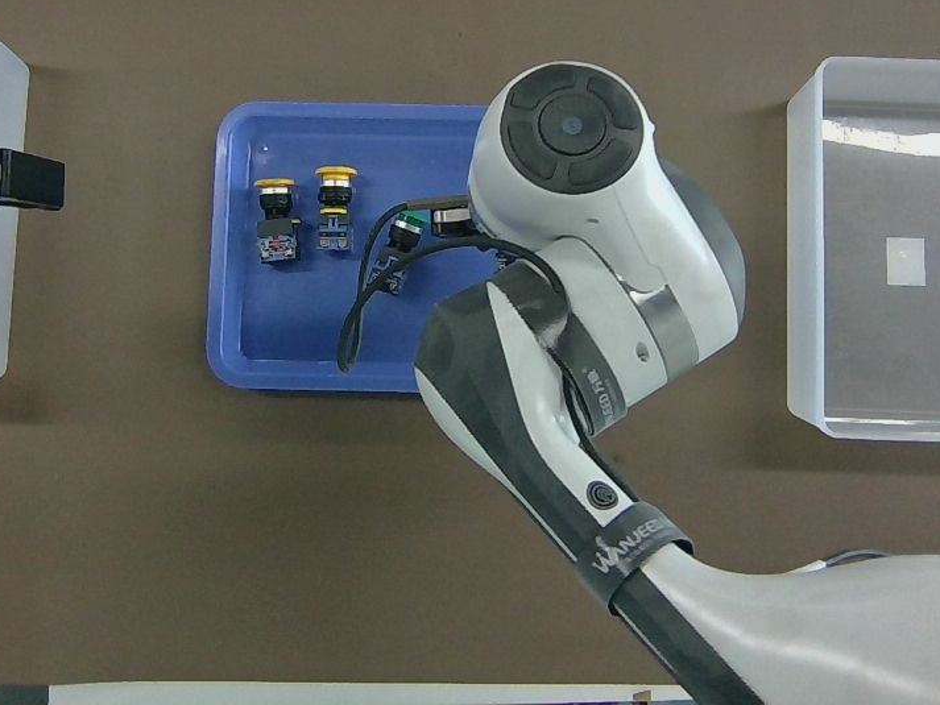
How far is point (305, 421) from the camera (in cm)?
83.9
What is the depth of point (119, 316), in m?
0.85
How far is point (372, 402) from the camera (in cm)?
84.1
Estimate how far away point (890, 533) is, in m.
0.82
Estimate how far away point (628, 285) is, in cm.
44.7
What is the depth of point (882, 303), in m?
0.84
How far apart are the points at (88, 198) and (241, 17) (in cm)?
22.7
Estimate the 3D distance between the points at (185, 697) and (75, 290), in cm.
38.4
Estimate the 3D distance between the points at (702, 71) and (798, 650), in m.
0.62
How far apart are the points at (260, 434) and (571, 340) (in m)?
0.49
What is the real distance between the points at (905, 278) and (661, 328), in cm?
51.4
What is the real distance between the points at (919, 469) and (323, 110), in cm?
64.6
